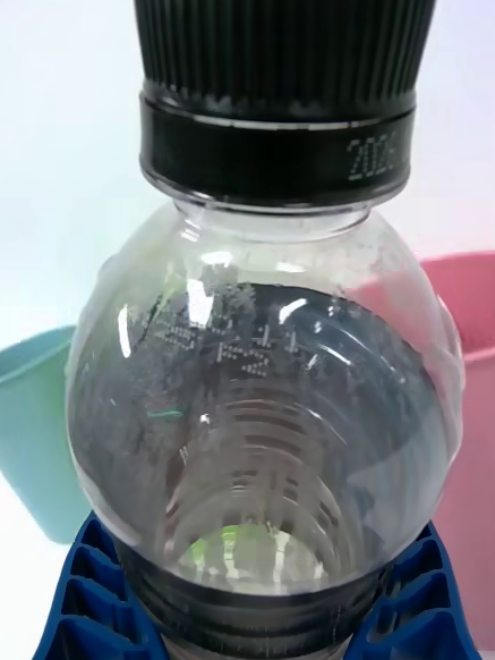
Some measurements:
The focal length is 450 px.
Input: Check whether the distance from the camera to pixel (471, 436) is below 10 cm.
Output: No
Input: Camera-wise, pixel (469, 497) or pixel (47, 28), which is closer? Answer in a sentence.
Output: Pixel (469, 497) is closest.
Input: Give me the range from the camera to pixel (454, 184). Answer in a sentence.
Output: The camera is 34.4 cm from pixel (454, 184).
